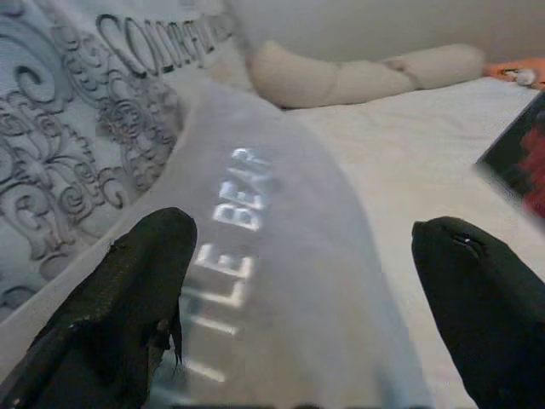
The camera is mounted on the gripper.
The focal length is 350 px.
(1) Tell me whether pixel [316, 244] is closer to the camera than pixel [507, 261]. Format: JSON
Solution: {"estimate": false}
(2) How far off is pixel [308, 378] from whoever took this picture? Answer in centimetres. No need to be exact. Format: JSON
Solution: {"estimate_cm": 12}
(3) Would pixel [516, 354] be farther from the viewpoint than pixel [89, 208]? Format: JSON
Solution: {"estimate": false}
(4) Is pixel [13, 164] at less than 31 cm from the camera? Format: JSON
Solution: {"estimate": true}
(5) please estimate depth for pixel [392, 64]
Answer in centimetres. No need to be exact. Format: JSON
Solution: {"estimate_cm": 111}
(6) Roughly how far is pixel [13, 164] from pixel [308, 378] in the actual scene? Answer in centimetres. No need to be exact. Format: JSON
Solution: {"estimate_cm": 16}
